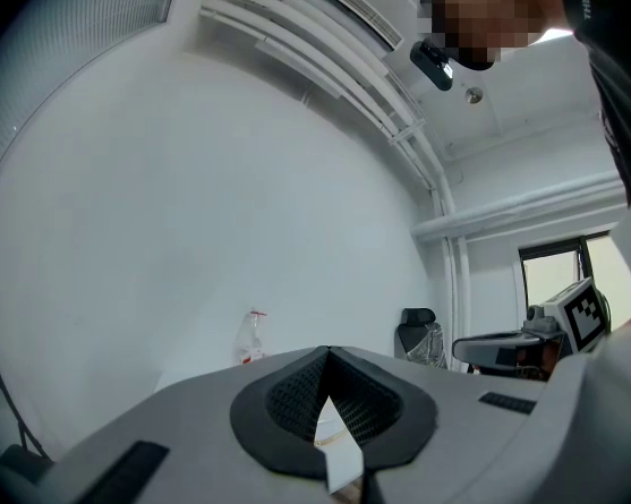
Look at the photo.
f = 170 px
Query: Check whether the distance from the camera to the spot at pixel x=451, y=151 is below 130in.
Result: yes
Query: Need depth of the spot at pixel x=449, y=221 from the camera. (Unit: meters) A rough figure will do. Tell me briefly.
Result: The camera sees the spot at pixel x=449, y=221 at a depth of 1.55m.
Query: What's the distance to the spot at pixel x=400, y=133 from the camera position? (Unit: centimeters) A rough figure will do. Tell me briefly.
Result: From the lens, the spot at pixel x=400, y=133 is about 143cm away.
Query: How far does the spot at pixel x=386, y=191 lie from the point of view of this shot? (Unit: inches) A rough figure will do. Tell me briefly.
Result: The z-distance from the camera to the spot at pixel x=386, y=191 is 68in.
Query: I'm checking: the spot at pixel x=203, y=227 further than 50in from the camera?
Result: no
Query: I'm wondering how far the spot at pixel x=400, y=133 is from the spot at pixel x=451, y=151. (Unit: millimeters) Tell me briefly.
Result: The distance from the spot at pixel x=451, y=151 to the spot at pixel x=400, y=133 is 1270mm.
